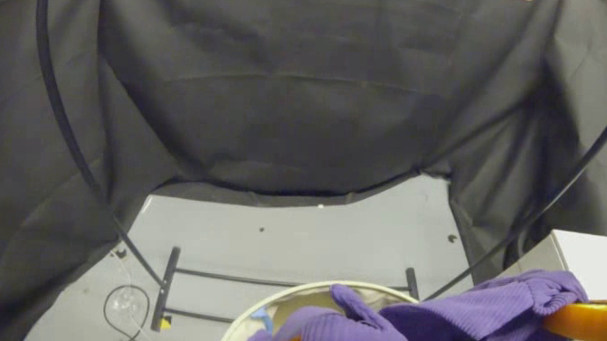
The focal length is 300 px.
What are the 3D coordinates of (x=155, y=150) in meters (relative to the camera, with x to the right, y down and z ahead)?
(-0.589, -0.099, 1.040)

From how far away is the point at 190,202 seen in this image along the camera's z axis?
1.180m

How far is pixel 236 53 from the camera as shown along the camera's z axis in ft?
2.695

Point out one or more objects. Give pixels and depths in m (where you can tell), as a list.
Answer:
- laundry hamper [244, 317]
- purple knit garment [460, 324]
- thin loose cable [106, 299]
- rack [288, 281]: 0.961 m

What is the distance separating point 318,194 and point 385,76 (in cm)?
64.7

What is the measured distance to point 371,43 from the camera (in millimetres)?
801

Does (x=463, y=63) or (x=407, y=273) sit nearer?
(x=463, y=63)

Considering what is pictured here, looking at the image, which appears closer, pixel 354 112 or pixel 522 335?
pixel 522 335

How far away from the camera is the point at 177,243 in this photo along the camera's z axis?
1.026 m

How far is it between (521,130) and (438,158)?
41.4 cm

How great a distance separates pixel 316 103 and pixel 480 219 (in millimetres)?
941

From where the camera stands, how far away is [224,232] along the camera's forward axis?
1.093 metres

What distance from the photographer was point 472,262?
103.3cm

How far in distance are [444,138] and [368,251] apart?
607 mm

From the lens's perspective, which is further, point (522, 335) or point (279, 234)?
point (279, 234)

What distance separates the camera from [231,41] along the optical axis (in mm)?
790

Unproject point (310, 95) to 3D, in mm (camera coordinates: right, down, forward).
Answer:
(22, -285, 932)

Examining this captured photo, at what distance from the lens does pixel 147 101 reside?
909 millimetres
